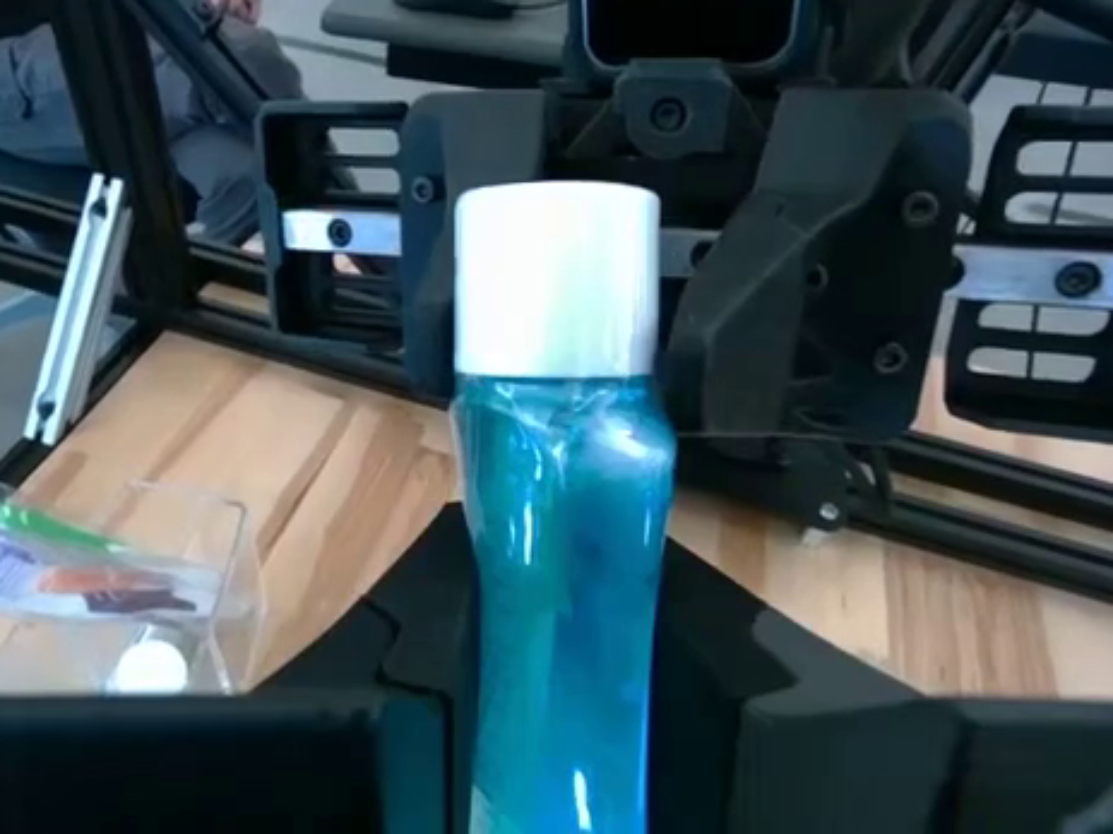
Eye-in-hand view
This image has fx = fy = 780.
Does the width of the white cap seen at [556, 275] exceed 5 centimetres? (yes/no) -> No.
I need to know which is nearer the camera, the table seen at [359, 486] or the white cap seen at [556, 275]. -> white cap
